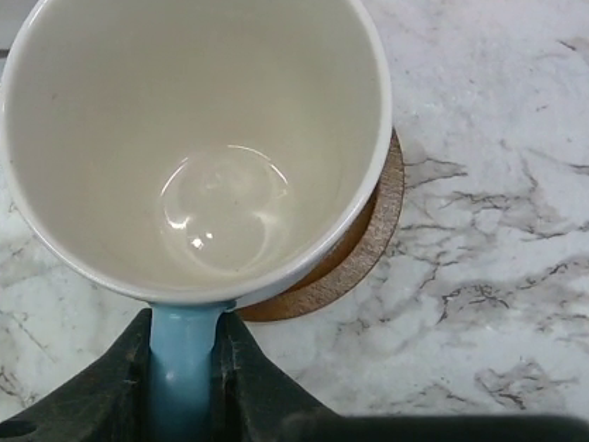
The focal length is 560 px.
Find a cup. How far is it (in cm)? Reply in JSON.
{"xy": [196, 99], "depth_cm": 15.4}
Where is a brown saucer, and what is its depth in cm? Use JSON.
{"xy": [358, 251], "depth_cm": 20.5}
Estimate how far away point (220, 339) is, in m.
0.12
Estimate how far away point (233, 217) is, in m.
0.17
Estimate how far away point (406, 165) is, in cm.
21.9
